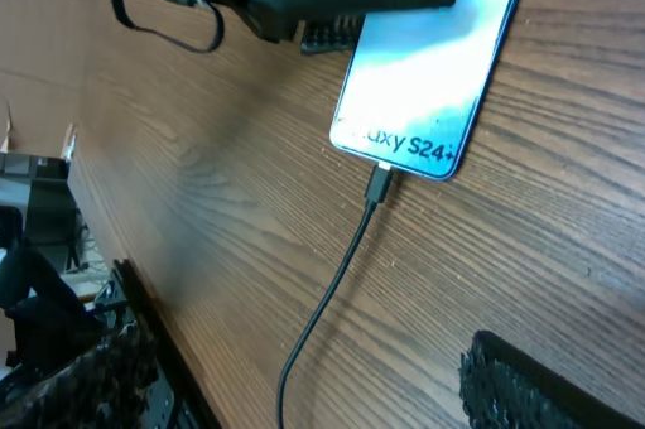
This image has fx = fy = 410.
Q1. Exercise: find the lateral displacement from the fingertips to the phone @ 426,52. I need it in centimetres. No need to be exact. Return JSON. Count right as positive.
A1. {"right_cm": 6}

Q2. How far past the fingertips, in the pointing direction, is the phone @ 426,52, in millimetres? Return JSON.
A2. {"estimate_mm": 174}

